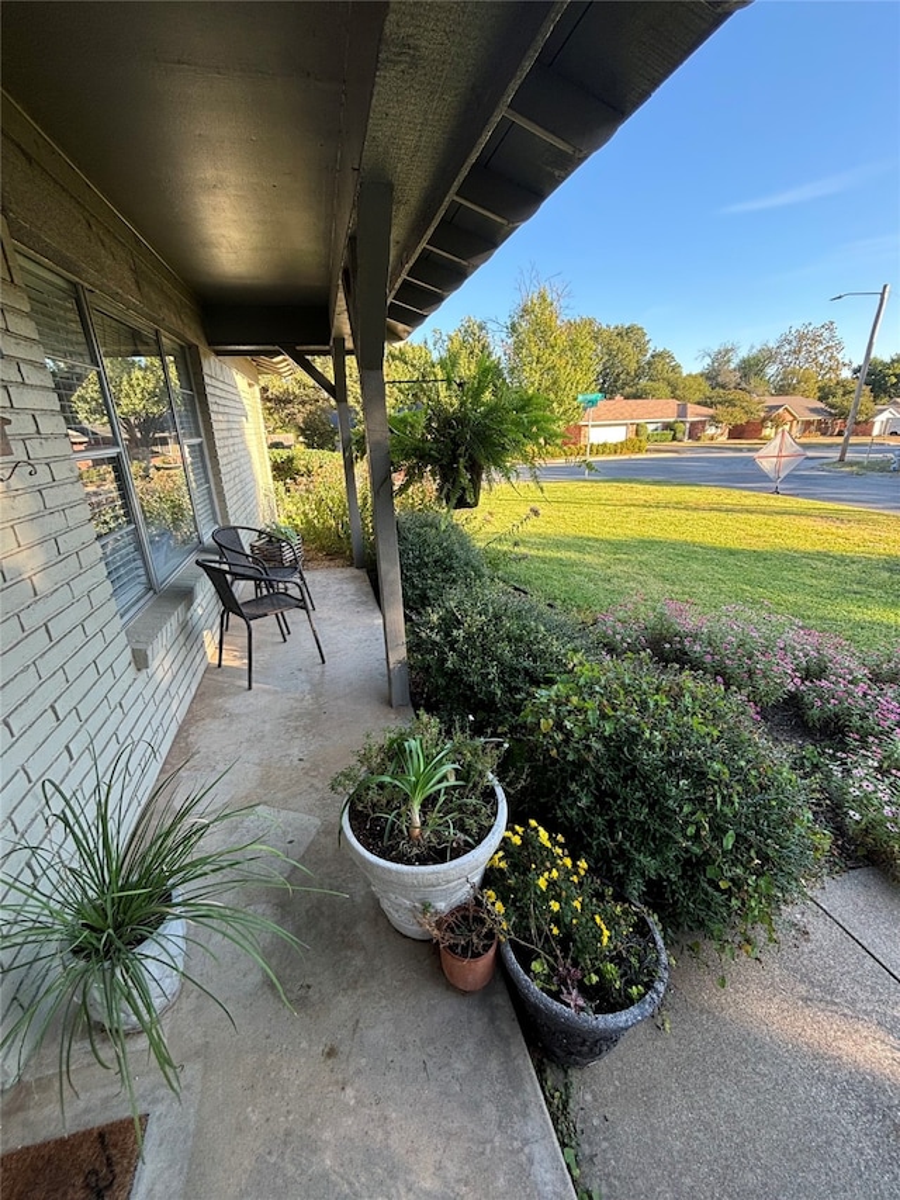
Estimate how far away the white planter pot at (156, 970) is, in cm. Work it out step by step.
Edges: (89, 1018), (187, 931)
Actual size: about 36.8 cm
Size in pixels = sqrt((187 - 89)^2 + (1018 - 931)^2) = 131 px
Focal length: about 470 px
Distance from the camera = focal length * actual size / size in pixels = 470 * 36.8 / 131 = 132.0 cm
